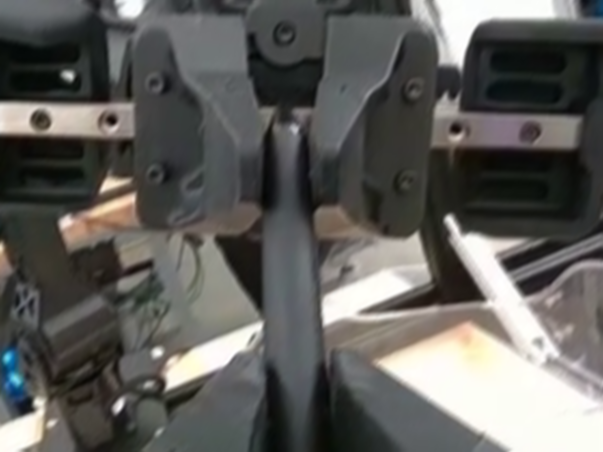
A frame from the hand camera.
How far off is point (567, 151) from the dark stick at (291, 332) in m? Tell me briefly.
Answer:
Just about 0.15 m.
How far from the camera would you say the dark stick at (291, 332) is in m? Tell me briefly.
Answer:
Roughly 0.11 m from the viewpoint.
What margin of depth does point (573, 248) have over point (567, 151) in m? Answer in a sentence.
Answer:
That's about 0.50 m.
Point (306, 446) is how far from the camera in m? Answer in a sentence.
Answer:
Point (306, 446) sits about 0.10 m away.
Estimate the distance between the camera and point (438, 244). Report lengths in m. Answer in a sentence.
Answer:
The camera is 0.68 m from point (438, 244).
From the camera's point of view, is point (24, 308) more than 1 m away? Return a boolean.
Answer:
false
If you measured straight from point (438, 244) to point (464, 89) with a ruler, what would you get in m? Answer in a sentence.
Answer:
It's about 0.47 m.
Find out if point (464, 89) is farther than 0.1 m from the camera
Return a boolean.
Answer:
true
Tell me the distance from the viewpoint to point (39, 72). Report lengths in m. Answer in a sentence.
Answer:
Point (39, 72) sits about 0.21 m away.
